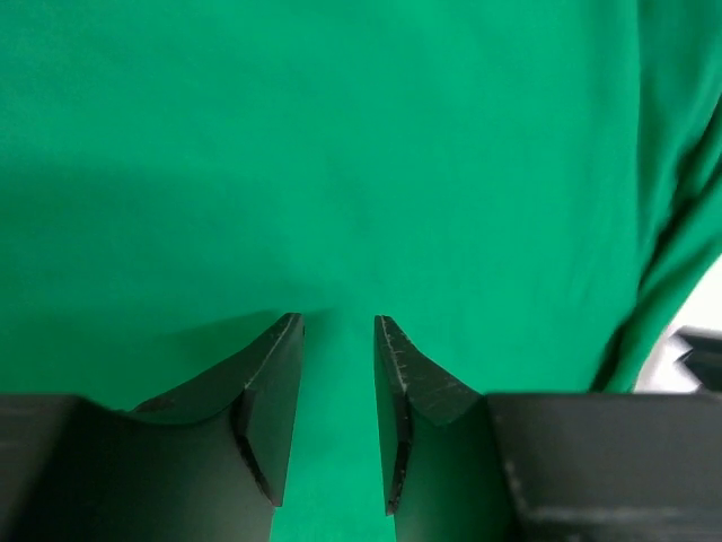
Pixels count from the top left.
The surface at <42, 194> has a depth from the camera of 10.4 cm.
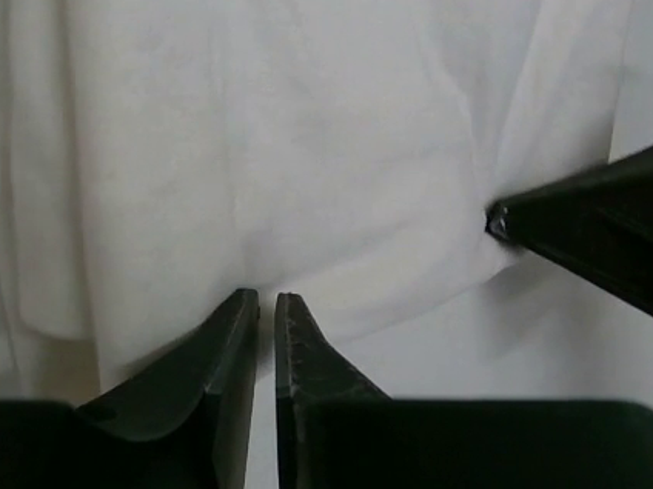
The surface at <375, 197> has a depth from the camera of 19.0 cm.
